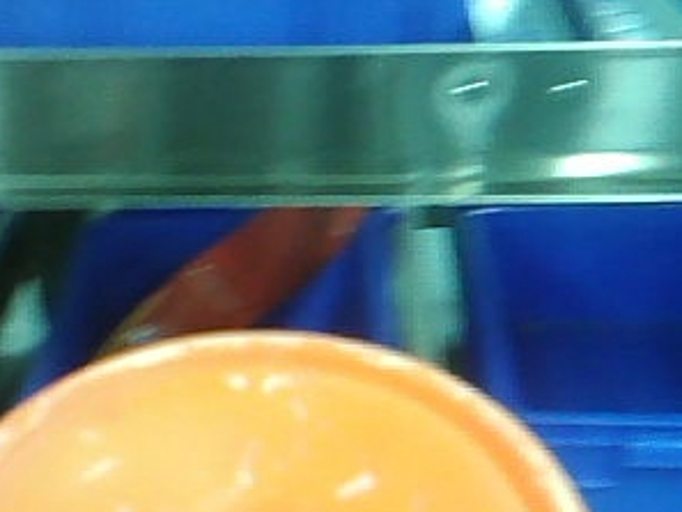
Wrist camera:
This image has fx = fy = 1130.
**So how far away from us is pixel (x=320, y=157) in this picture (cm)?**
Maybe 71 cm.

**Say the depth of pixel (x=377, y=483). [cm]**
Somewhere near 9 cm.

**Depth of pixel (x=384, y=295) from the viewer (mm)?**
Maybe 931 mm.

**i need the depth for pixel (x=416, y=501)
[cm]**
Depth: 9 cm.

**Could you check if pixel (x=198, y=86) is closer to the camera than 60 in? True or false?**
true

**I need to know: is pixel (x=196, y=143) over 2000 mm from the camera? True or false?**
false

